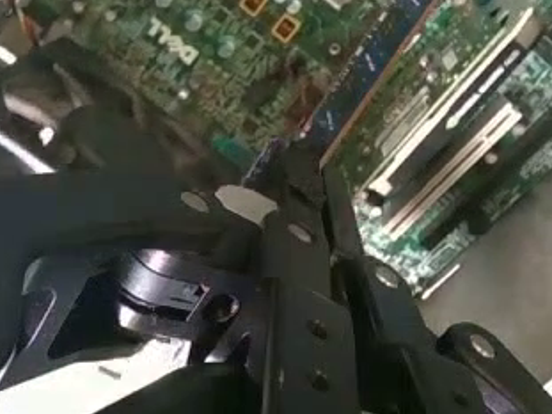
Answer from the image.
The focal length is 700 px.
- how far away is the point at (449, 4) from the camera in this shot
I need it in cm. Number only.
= 31.6
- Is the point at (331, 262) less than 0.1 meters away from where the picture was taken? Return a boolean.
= false
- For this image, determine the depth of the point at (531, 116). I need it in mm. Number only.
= 333
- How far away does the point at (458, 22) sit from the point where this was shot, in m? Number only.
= 0.296
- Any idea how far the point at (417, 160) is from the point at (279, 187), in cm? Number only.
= 14.5
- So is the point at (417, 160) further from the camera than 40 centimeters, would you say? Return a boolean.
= false
